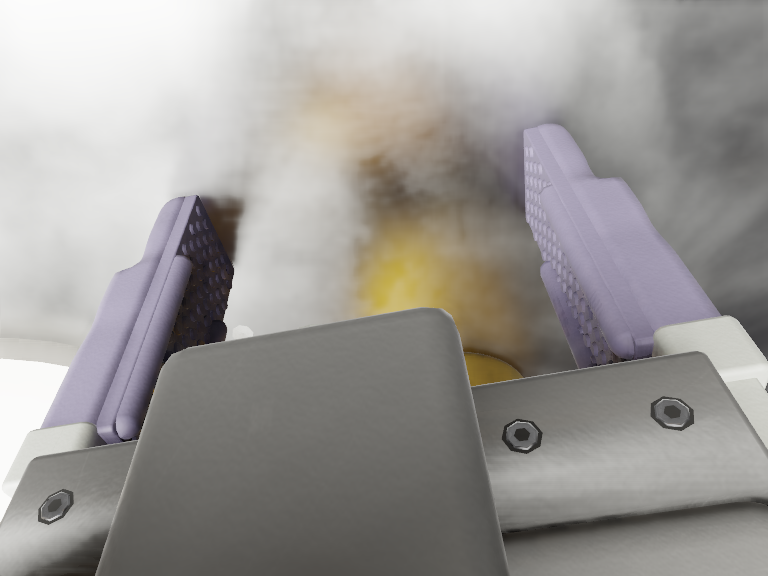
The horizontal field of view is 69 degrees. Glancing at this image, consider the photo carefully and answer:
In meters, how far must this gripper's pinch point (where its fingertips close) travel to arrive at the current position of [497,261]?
0.046

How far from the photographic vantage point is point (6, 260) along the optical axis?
163 millimetres

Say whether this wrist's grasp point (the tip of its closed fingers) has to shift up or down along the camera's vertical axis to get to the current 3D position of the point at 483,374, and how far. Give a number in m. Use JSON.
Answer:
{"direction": "down", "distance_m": 0.052}

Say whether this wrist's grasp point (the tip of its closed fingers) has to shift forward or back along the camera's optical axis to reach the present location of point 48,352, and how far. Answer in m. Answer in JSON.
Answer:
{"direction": "forward", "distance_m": 0.026}

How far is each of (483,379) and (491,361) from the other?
0.010 meters

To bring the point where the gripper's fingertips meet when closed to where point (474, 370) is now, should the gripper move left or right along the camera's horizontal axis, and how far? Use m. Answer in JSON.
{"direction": "right", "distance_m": 0.035}

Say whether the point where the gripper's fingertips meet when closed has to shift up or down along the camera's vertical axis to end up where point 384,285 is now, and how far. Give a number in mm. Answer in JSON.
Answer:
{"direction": "down", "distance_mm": 22}

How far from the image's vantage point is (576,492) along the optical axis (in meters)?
0.062

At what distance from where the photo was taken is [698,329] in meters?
0.085

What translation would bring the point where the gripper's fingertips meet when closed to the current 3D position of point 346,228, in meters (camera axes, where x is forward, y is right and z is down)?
(0.005, -0.006, 0.006)

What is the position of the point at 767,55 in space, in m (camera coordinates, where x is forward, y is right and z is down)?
(0.135, 0.092, -0.056)

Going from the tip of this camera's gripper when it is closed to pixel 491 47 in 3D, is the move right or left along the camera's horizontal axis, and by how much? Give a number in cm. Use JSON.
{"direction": "right", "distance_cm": 3.0}

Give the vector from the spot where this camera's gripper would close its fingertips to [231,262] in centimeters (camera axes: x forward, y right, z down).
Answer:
(1.1, -4.1, 1.6)

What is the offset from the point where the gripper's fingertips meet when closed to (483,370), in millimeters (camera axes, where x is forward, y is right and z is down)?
(34, 39, 51)

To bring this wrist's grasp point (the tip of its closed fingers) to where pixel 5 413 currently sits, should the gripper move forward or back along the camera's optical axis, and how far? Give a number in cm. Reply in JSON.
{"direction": "forward", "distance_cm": 3.9}

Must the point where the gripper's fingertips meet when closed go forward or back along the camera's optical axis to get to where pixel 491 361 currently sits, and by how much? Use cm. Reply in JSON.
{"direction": "forward", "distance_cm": 3.9}

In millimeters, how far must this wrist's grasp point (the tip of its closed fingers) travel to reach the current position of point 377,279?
28

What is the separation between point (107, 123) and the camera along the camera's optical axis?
137 mm

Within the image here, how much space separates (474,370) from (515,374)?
1.8 centimetres
